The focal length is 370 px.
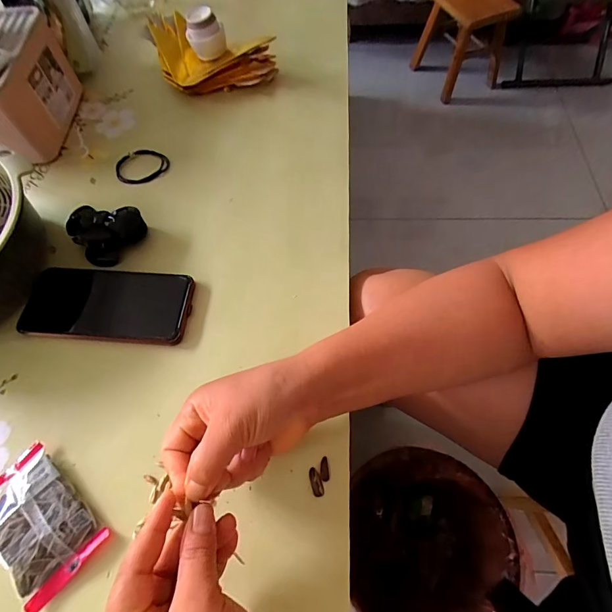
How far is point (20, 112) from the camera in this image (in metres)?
0.440

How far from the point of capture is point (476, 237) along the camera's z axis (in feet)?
3.663

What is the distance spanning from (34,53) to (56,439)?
0.455m

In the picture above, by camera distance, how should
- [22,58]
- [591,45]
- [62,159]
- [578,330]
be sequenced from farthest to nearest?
[591,45], [62,159], [22,58], [578,330]

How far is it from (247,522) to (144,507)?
0.086 metres

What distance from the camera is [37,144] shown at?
1.532ft

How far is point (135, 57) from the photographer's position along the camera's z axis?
21.47 inches

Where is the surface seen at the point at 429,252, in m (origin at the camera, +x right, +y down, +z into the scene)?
(0.376, -0.163, 1.133)

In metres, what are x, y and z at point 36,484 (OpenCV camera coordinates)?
(-0.217, 0.144, 0.300)

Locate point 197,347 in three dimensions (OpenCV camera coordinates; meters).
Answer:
(-0.105, 0.040, 0.360)

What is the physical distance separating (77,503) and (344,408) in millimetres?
226

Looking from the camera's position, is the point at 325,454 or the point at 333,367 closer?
the point at 333,367

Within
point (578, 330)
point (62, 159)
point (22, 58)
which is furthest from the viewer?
point (62, 159)

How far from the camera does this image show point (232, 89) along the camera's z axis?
53.1 cm

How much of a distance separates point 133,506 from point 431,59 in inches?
66.14

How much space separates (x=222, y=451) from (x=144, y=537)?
0.207ft

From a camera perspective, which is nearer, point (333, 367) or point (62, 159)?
point (333, 367)

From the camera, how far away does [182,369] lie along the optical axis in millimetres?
350

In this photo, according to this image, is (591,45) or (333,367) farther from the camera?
(591,45)

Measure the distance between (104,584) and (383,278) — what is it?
0.351 meters

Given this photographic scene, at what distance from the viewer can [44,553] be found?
0.916ft

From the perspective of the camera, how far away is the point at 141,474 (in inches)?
12.30

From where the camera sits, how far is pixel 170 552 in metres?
0.236
